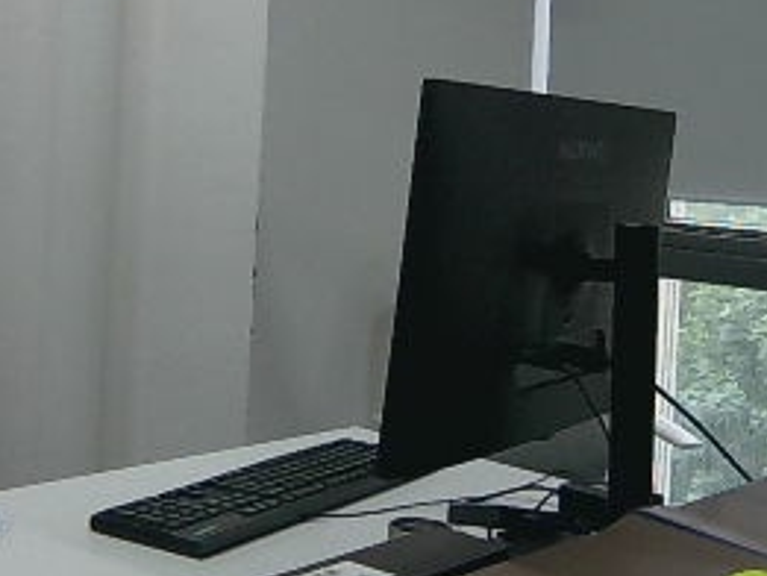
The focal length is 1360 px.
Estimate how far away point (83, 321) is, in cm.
259.2
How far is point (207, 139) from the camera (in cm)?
249.5
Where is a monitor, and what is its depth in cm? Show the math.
Position in the image: (521, 342)
Endpoints: (516, 444), (558, 94)
Span in pixels = √((558 − 516)² + (444 − 94)²) = 353 px
Actual span ≈ 31.4 cm
Distance from the camera = focal length × actual span / span in pixels = 1360 × 31.4 / 353 = 121.0 cm
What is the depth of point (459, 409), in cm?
112.9
